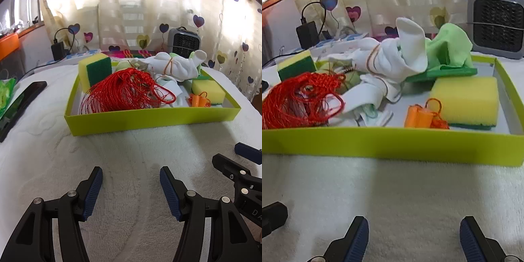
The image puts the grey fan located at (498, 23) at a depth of 303 mm.
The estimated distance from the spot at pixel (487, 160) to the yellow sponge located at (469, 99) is 51 mm.
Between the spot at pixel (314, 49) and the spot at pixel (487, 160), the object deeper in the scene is the spot at pixel (314, 49).
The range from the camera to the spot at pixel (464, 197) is 130 mm.
